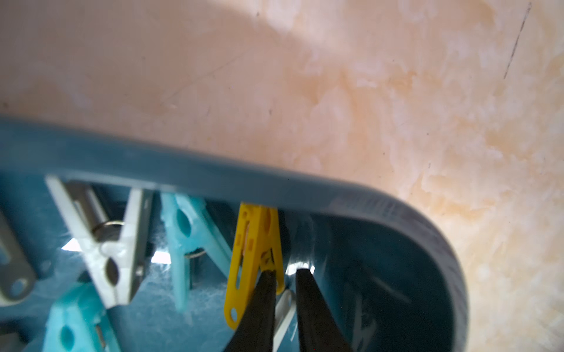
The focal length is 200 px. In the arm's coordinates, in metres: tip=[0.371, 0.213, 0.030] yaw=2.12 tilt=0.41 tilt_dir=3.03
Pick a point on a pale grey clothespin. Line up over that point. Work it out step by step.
Pale grey clothespin: pixel (103, 244)
Going straight down, the gripper lands at: (278, 272)
Error right in the picture: about -0.071 m
Error up in the picture: about 0.028 m
Picture right, in the arm's axes = (cos(yaw), sin(yaw)) = (cos(2.12), sin(2.12)) = (-0.522, 0.853)
Picture up, in the arm's axes = (-sin(yaw), cos(yaw)) = (-0.853, -0.522)
Move = error right * picture right + error up * picture up = -0.071 * (-0.522, 0.853) + 0.028 * (-0.853, -0.522) = (0.013, -0.075) m
Goal = tip + move = (0.371, 0.213) + (0.013, -0.075) = (0.384, 0.138) m
Length of the move = sqrt(0.013^2 + (-0.075)^2) = 0.076 m
Already lined up (within 0.02 m)? 0.076 >= 0.02, so no
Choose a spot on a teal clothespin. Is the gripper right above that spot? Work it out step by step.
Teal clothespin: pixel (189, 240)
Going straight down, the gripper lands at: (278, 272)
Error right in the picture: about -0.041 m
Error up in the picture: about 0.025 m
Picture right, in the arm's axes = (cos(yaw), sin(yaw)) = (cos(2.12), sin(2.12)) = (-0.522, 0.853)
Picture up, in the arm's axes = (-sin(yaw), cos(yaw)) = (-0.853, -0.522)
Move = error right * picture right + error up * picture up = -0.041 * (-0.522, 0.853) + 0.025 * (-0.853, -0.522) = (0.000, -0.048) m
Goal = tip + move = (0.371, 0.213) + (0.000, -0.048) = (0.371, 0.165) m
Length of the move = sqrt(0.000^2 + (-0.048)^2) = 0.048 m
Lined up (within 0.02 m)? 0.048 >= 0.02, so no
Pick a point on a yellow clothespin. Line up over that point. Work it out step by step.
Yellow clothespin: pixel (253, 259)
Going straight down, the gripper lands at: (278, 272)
Error right in the picture: about -0.015 m
Error up in the picture: about 0.021 m
Picture right, in the arm's axes = (cos(yaw), sin(yaw)) = (cos(2.12), sin(2.12)) = (-0.522, 0.853)
Picture up, in the arm's axes = (-sin(yaw), cos(yaw)) = (-0.853, -0.522)
Move = error right * picture right + error up * picture up = -0.015 * (-0.522, 0.853) + 0.021 * (-0.853, -0.522) = (-0.010, -0.024) m
Goal = tip + move = (0.371, 0.213) + (-0.010, -0.024) = (0.361, 0.189) m
Length of the move = sqrt((-0.010)^2 + (-0.024)^2) = 0.026 m
Already lined up (within 0.02 m)? 0.026 >= 0.02, so no
